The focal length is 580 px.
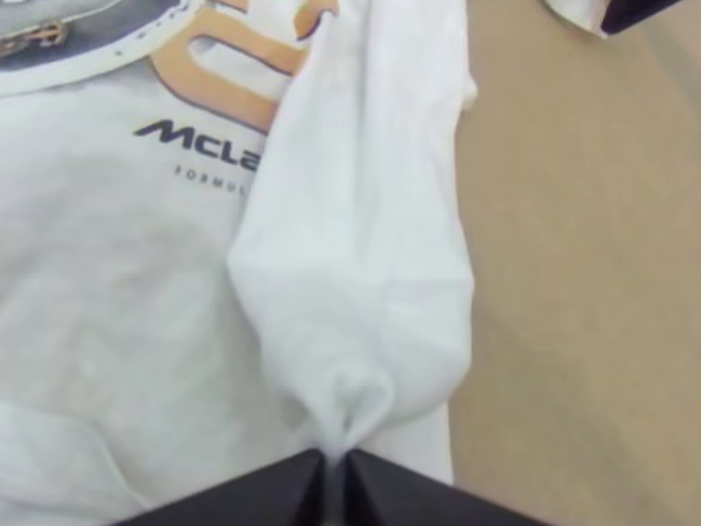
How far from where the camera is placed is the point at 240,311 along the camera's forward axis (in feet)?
0.71

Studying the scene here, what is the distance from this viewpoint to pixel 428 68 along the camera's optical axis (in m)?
0.27

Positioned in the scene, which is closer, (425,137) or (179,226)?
(179,226)

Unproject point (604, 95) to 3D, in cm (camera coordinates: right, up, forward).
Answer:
(18.0, 12.2, 37.5)

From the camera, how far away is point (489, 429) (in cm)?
24.4

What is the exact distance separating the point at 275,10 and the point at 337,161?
0.09 metres

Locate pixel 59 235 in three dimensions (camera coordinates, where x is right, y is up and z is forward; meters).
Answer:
(-0.103, 0.012, 0.190)

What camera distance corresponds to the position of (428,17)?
0.28 m

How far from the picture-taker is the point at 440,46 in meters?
0.28

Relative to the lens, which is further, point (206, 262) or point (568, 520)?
point (568, 520)

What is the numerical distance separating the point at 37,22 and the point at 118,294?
115 mm

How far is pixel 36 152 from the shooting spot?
0.18 metres

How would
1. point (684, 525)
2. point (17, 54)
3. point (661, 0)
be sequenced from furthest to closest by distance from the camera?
point (661, 0) > point (684, 525) > point (17, 54)

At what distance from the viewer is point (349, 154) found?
0.714ft

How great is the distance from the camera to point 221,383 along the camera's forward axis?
0.678 ft

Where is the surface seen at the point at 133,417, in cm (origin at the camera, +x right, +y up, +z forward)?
(-7.7, -5.4, 19.0)

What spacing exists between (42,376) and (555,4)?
1.318ft

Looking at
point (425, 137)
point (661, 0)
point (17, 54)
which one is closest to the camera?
point (17, 54)

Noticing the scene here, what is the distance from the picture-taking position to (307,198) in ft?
0.67

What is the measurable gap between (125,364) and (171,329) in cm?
2.2

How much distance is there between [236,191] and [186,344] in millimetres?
63

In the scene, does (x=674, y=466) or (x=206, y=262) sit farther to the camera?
(x=674, y=466)

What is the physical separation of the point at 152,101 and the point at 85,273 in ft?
0.22
